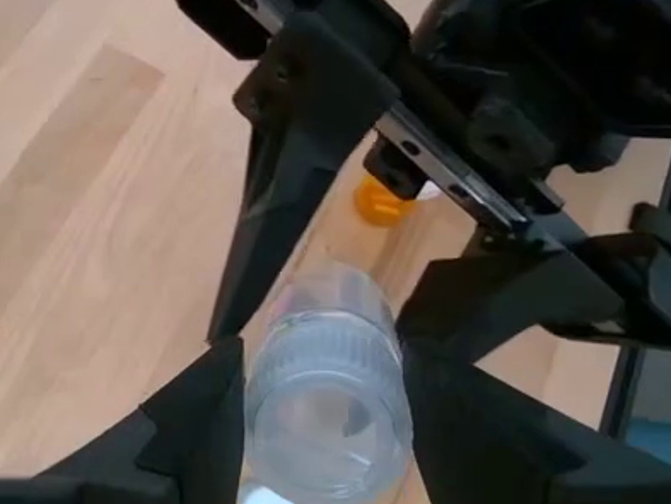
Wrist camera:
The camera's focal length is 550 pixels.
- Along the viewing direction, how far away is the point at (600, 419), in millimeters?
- about 391 millimeters
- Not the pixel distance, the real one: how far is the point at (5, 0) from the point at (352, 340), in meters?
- about 0.395 meters
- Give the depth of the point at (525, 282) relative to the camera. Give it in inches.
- about 6.2 inches
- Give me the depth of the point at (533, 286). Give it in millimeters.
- about 157 millimeters
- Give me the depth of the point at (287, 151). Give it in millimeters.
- about 136 millimeters
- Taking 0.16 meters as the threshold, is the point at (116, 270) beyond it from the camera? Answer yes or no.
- yes
